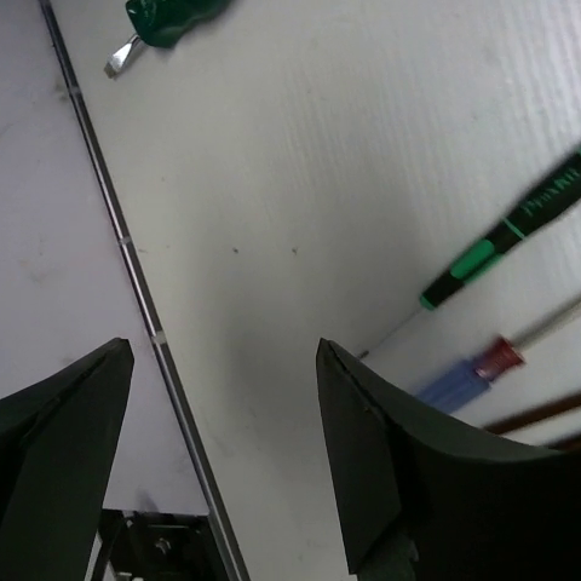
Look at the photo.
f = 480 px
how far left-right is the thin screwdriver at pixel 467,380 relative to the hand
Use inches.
It comes to 4.3 in to the right.

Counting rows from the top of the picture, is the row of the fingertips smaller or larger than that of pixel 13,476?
The row number is smaller for the fingertips.

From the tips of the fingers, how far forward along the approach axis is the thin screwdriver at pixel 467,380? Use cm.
Around 2.7 cm forward.

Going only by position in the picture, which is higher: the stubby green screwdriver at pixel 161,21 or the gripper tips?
In the picture, the stubby green screwdriver at pixel 161,21 appears higher than the gripper tips.

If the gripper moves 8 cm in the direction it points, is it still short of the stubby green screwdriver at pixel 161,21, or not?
yes

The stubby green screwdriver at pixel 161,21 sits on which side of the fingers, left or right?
Left.

